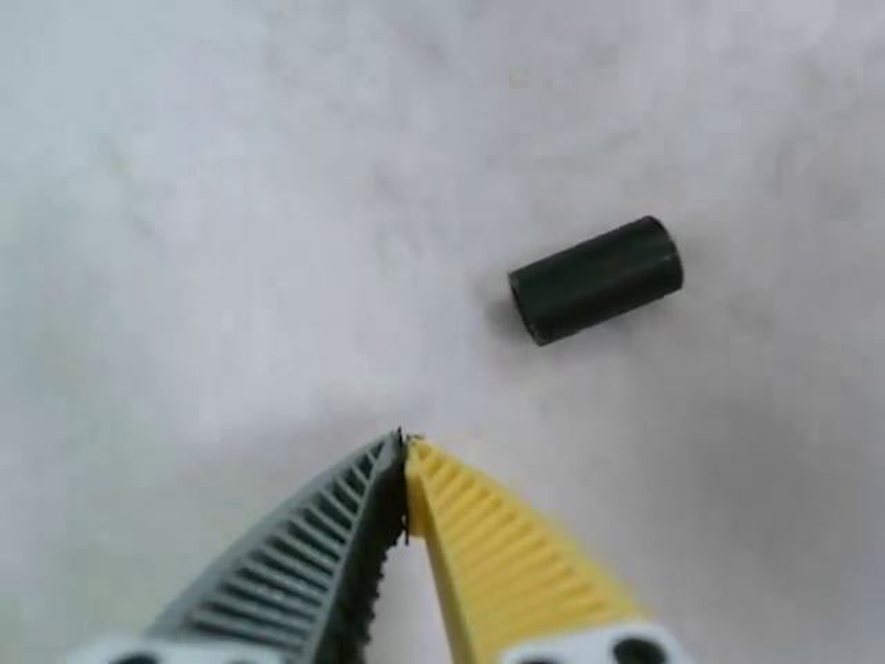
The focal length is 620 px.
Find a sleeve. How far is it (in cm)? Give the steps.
Pixel: (595, 277)
Endpoints: (518, 312), (677, 247)
Span in the image = √((677 - 518)² + (312 - 247)²) = 172 px
Actual span ≈ 3.6 cm
Depth = focal length · actual span / span in the image = 620 · 3.6 / 172 = 13.0 cm
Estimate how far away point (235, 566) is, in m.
0.09
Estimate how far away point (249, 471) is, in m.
0.15
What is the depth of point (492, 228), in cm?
15.2
